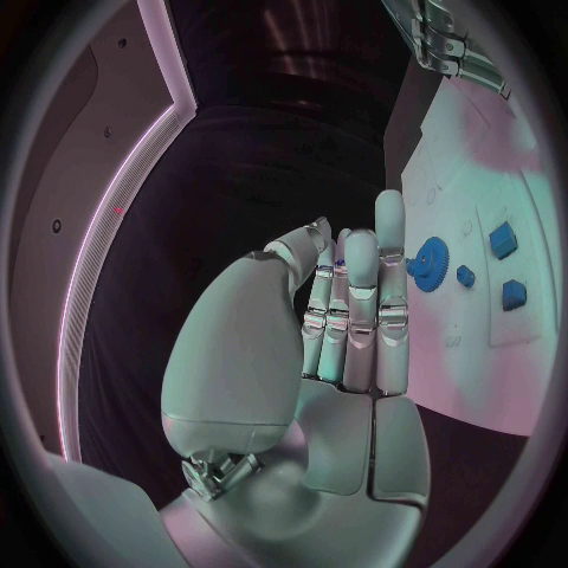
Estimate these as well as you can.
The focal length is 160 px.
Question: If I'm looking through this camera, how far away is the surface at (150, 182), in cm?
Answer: 79.8

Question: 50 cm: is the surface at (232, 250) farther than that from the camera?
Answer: yep

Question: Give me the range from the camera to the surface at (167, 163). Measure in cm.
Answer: 81.8

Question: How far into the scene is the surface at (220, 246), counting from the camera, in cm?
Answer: 68.8

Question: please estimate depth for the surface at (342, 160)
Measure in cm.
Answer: 73.6

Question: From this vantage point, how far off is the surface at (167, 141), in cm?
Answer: 82.3

